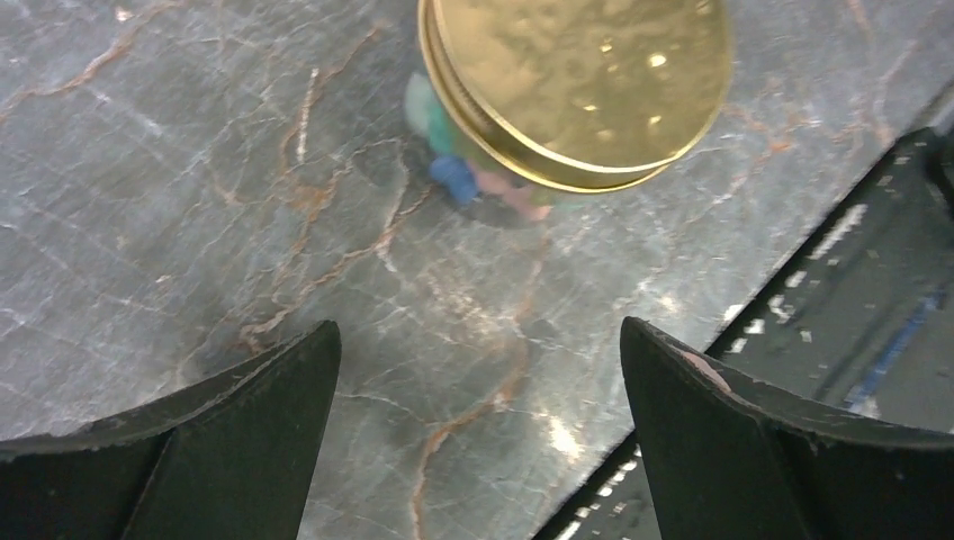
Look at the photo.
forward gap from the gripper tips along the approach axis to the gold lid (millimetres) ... 27
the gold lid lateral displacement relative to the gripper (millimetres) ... right by 25
